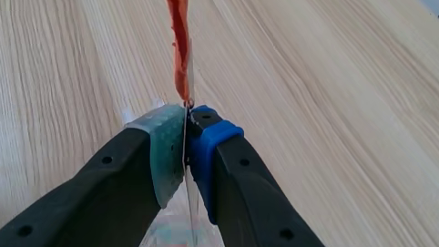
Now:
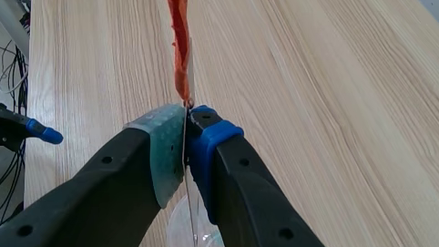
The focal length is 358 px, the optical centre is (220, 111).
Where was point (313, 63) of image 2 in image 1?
[264, 14]
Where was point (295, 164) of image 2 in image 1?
[256, 129]
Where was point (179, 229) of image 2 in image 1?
hidden
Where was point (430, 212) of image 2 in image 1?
[419, 173]
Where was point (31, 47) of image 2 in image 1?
out of view
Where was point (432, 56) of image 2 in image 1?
[391, 6]
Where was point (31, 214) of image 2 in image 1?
on the gripper
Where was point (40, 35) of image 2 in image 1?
out of view
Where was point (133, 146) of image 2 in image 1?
on the gripper
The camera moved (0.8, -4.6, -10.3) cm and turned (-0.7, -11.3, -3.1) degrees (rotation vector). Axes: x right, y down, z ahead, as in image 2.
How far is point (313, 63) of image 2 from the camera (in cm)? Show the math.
Same point in image 1: (264, 14)
Lens distortion: small
Corrected for the turn = (264, 14) rotated by (0.7, 11.3, 3.1) degrees = (344, 9)
Parallax in y = 9 - 63 = -54 px
Pixels from centre = 9 - 111 = -102 px
Depth = (focal length * move down - pixels from centre * move ahead) / parallax = (358 * (-4.6) - (-102) * (-10.3)) / (-54) = (-1646.8 - 1050.6) / (-54) = -2697.4 / (-54) = 50.0 cm
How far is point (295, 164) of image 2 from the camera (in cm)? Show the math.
Same point in image 1: (256, 129)
Lens distortion: small
Corrected for the turn = (256, 129) rotated by (0.7, 11.3, 3.1) degrees = (329, 129)
Parallax in y = 129 - 164 = -35 px
Pixels from centre = 129 - 111 = 18 px
Depth = (focal length * move down - pixels from centre * move ahead) / parallax = (358 * (-4.6) - 18 * (-10.3)) / (-35) = (-1646.8 - (-185.4)) / (-35) = -1461.4 / (-35) = 41.8 cm
